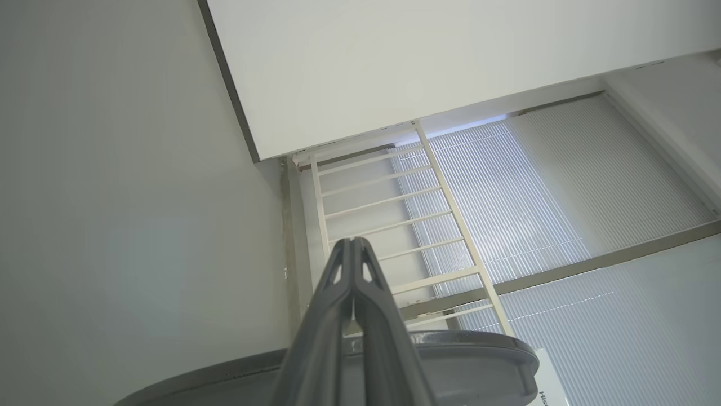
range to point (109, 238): 57.7 centimetres
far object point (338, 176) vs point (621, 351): point (338, 176)
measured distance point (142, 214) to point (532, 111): 210.4 centimetres
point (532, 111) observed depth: 177.4 centimetres
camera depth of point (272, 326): 114.4 centimetres
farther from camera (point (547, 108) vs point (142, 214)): point (547, 108)
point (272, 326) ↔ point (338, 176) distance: 95.3 centimetres
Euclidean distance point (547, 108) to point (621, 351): 140.8 centimetres
